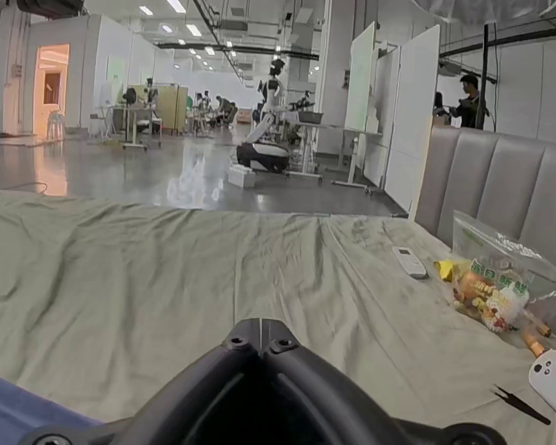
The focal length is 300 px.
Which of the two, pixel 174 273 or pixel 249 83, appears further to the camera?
pixel 249 83

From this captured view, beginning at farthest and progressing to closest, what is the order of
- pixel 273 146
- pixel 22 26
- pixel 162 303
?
pixel 22 26
pixel 273 146
pixel 162 303

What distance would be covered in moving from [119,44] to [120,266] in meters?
7.63

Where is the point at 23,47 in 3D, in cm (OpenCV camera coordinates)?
(-605.3, -402.3, 464.8)

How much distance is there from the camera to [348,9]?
4.84 m

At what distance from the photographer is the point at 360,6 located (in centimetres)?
483.0

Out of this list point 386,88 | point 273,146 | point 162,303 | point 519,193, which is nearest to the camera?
point 162,303

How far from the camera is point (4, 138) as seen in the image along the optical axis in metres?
4.79

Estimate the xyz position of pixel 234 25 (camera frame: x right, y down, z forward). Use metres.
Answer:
(-1.039, -4.814, 6.364)

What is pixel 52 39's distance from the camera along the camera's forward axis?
15.955 ft

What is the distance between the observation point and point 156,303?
472 millimetres

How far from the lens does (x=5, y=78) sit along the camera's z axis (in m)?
4.41

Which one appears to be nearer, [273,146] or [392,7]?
[273,146]

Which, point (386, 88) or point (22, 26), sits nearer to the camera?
point (386, 88)

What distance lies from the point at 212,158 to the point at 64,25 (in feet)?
17.24

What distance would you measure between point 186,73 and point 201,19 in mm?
1529

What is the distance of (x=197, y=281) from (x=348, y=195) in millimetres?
3040

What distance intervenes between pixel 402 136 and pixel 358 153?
1.55m

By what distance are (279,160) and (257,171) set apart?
326 mm

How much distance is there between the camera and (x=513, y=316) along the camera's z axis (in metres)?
0.41

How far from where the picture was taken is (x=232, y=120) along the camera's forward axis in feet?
21.32

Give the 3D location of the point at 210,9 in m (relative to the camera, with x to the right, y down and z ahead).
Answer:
(-1.637, -5.260, 6.176)

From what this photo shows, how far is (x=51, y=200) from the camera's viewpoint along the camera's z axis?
0.83m
